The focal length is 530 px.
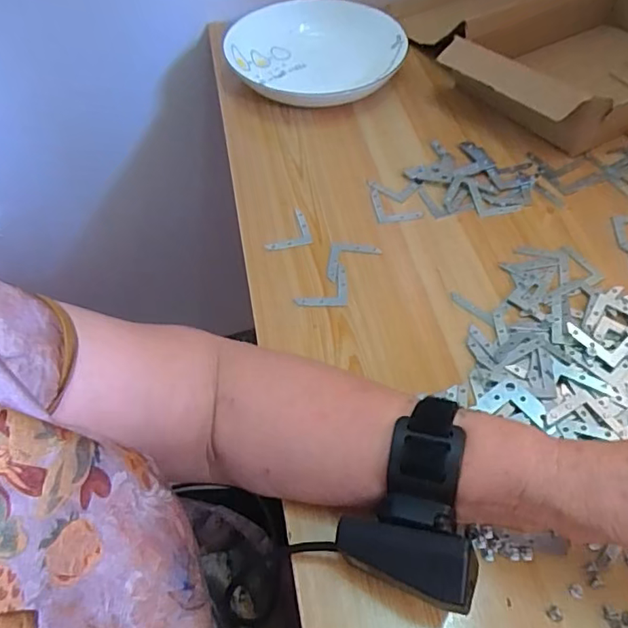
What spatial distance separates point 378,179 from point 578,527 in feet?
1.15

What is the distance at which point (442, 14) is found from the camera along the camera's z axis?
77.1 centimetres

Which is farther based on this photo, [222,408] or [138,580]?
[222,408]

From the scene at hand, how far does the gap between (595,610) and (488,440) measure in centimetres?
12.4

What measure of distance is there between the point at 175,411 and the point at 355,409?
0.10 meters

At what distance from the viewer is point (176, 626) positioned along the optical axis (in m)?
0.21

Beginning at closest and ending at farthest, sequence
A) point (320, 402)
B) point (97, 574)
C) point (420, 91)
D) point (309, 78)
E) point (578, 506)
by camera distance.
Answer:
point (97, 574)
point (578, 506)
point (320, 402)
point (420, 91)
point (309, 78)

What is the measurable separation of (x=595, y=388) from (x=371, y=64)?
452 mm

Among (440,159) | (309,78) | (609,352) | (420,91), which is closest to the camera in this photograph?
(609,352)

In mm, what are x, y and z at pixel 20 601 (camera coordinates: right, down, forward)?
(-94, 92, 172)

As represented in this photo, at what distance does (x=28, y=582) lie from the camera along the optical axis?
0.18 m

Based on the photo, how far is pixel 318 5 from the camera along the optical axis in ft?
2.20

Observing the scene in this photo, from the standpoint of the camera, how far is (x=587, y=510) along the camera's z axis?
0.775ft

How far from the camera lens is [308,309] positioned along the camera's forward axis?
0.42m

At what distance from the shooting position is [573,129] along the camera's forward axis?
1.647 ft

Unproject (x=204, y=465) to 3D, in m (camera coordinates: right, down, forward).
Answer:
(-0.067, 0.093, 0.327)

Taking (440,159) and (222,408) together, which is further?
(440,159)

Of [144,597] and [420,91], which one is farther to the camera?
[420,91]

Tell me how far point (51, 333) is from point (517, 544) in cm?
27.5

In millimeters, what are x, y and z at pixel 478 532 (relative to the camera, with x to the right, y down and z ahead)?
(97, 129, 310)

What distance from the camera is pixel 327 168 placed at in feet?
1.70

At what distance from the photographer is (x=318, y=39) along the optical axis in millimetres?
658
